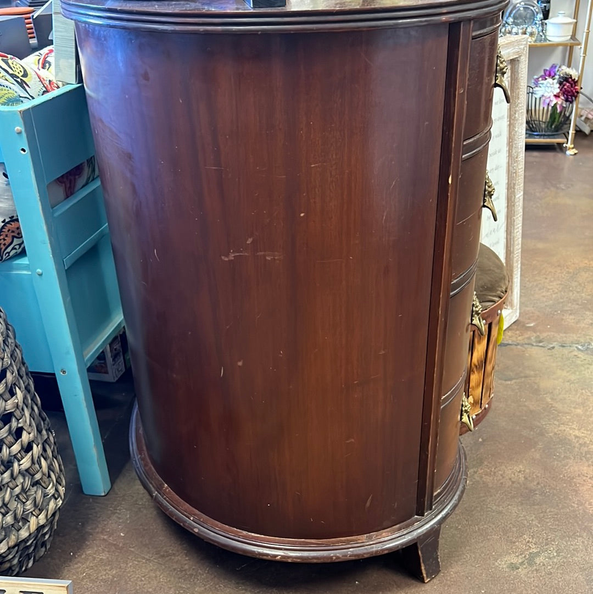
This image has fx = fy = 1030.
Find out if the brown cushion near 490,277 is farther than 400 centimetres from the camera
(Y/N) N
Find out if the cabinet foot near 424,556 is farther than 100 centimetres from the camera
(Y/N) Y
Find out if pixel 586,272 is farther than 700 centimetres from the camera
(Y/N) N
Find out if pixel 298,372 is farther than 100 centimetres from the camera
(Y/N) Y
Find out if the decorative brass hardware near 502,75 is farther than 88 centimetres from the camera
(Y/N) Y
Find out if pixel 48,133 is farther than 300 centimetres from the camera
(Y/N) N
